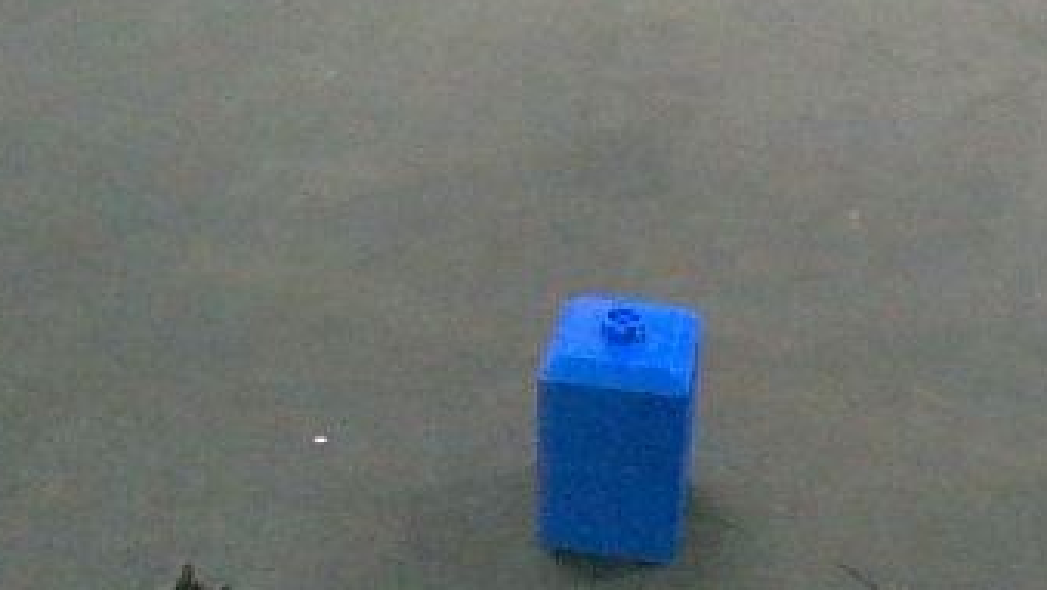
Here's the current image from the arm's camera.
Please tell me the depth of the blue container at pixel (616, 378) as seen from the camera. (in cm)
The blue container at pixel (616, 378) sits about 36.9 centimetres away.

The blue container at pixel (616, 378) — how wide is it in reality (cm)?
Somewhere near 4.6 centimetres.

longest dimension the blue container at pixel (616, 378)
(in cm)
8.1 centimetres or so.

